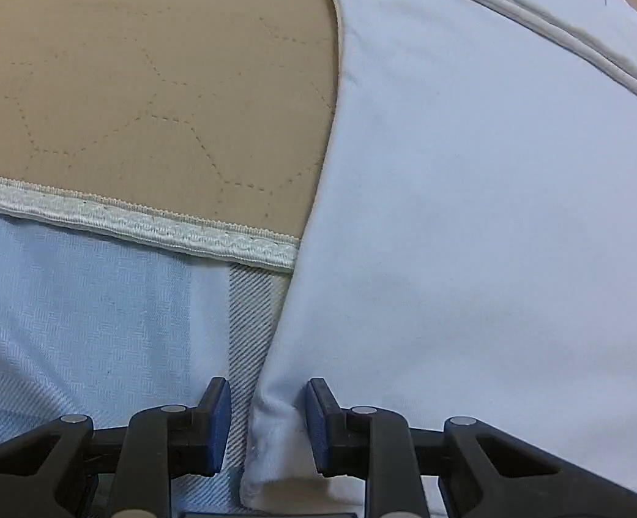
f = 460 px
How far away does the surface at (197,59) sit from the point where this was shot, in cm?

approx. 23.4 cm

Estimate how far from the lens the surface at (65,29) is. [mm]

approx. 219 mm

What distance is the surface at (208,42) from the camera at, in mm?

approx. 240 mm

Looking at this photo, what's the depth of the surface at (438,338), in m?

approx. 0.206 m

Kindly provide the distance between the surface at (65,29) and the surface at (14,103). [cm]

approx. 6.1 cm

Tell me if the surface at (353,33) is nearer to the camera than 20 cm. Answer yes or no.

no

